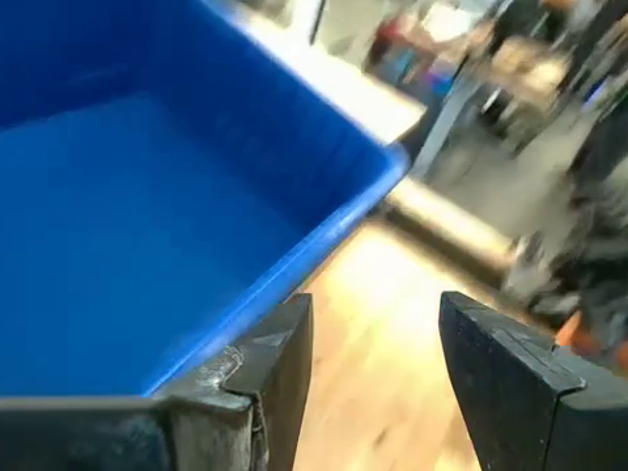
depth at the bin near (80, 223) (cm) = 50.6
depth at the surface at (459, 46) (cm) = 200.6
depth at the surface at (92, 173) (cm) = 56.1
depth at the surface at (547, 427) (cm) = 5.9
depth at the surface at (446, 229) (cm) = 81.2
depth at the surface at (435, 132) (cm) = 239.0
